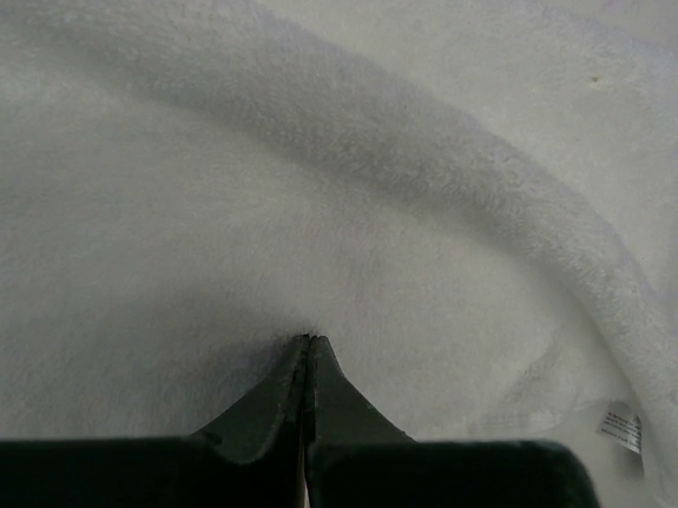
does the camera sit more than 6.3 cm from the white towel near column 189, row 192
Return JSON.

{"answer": true}

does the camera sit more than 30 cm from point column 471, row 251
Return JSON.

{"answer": false}

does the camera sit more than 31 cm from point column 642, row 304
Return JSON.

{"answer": false}

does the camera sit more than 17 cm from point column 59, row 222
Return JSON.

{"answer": false}

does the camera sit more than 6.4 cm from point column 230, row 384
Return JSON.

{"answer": true}

